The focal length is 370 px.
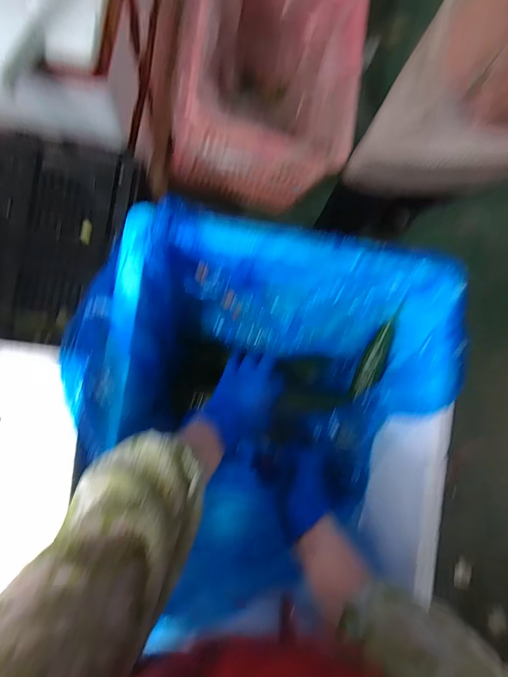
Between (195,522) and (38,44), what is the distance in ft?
2.427

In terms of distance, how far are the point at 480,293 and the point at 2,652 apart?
5.018 ft

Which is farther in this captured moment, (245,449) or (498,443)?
(498,443)

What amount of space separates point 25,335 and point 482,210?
54.18 inches

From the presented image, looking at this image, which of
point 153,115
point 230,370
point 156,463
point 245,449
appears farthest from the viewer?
point 153,115

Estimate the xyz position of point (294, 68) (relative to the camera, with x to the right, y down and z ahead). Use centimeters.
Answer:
(13.0, -86.8, 126.5)

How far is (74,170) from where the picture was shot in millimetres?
668

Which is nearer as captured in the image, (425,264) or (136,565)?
(136,565)

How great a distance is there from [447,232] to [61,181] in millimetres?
1195

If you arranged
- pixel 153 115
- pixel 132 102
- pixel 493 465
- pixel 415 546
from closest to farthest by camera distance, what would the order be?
pixel 415 546
pixel 132 102
pixel 153 115
pixel 493 465

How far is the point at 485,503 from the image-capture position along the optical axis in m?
1.230

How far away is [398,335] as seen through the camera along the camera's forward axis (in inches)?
19.72

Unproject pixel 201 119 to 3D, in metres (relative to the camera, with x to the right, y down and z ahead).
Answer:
(-0.116, -0.481, 0.855)

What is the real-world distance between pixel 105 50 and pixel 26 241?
354 mm

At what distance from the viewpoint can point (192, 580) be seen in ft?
1.301

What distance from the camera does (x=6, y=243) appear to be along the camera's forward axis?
2.170ft

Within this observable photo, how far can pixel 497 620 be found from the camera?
1168 millimetres

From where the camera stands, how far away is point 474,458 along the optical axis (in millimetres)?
1258

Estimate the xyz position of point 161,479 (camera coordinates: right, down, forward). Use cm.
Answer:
(-8.1, 12.6, 31.5)

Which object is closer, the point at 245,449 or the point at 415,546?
the point at 415,546

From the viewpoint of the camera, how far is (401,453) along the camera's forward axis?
44.5cm

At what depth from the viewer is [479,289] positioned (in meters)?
1.341

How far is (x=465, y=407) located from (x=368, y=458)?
3.166 feet
